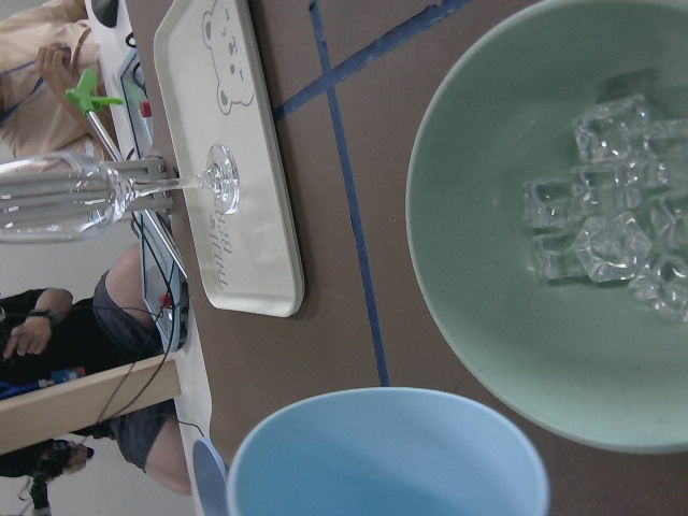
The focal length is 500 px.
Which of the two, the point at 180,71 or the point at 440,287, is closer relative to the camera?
the point at 440,287

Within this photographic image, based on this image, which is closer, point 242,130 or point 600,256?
point 600,256

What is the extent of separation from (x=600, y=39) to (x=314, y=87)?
0.22 meters

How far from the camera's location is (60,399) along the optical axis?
3.650 ft

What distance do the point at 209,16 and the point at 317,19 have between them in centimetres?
17.6

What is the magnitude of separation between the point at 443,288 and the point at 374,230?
0.12 metres

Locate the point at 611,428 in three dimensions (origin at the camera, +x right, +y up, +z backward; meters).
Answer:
(0.085, -0.053, -0.158)

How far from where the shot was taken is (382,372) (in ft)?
1.13

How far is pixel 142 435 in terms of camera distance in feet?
4.63

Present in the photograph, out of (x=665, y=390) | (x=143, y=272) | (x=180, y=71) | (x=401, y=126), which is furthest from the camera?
(x=143, y=272)

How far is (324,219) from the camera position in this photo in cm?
36.7

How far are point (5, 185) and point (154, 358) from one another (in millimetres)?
971

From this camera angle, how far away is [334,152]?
1.112 ft

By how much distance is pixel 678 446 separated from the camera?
0.454 feet

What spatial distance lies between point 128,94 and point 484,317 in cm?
98.8

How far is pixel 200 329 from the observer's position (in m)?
0.66

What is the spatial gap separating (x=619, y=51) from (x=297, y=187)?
264 mm

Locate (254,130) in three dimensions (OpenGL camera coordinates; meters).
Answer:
(-0.077, 0.111, -0.425)

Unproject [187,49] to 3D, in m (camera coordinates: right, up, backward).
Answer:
(-0.159, 0.214, -0.506)

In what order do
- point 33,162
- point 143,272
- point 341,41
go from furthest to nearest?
point 143,272
point 33,162
point 341,41

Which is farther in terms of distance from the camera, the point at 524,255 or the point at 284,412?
the point at 524,255

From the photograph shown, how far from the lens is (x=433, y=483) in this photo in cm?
18.8

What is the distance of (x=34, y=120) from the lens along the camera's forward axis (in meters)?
1.40
